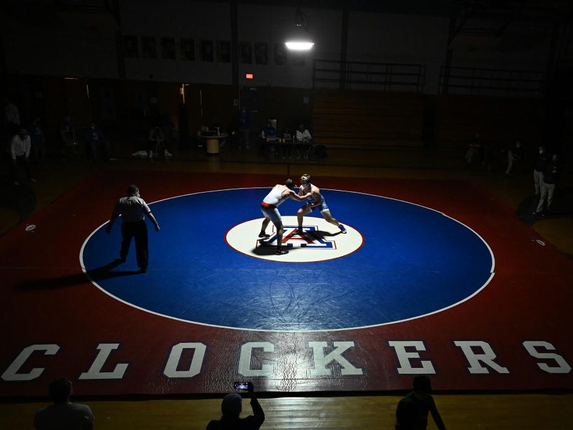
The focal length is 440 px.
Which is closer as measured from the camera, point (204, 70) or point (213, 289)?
point (213, 289)

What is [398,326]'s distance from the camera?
678cm

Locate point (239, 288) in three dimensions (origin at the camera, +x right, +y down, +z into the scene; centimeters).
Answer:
(-83, 129, 787)

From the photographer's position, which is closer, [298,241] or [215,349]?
[215,349]

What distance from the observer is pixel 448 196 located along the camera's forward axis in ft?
47.1

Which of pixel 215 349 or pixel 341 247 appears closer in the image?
pixel 215 349

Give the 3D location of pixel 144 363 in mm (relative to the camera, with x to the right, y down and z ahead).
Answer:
(-1835, 1927, 5792)

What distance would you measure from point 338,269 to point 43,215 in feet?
25.1

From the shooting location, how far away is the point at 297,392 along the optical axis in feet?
17.6

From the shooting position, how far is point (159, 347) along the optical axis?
20.1ft

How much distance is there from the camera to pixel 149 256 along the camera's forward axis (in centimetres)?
917

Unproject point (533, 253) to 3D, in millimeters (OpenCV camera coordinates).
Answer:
(5507, 851, 9843)

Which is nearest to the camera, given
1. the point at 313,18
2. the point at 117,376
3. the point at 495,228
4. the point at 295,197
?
the point at 117,376

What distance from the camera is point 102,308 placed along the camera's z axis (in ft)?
23.4

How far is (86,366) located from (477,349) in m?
5.29

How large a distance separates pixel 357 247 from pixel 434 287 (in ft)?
7.02

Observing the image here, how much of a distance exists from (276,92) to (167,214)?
545 inches

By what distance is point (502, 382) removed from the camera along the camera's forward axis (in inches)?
220

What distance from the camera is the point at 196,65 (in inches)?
913

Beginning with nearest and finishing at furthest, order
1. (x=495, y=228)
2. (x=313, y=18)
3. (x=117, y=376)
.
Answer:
(x=117, y=376) → (x=495, y=228) → (x=313, y=18)

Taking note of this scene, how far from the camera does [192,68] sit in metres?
23.2

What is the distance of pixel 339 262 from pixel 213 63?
17393mm

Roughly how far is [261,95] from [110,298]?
715 inches
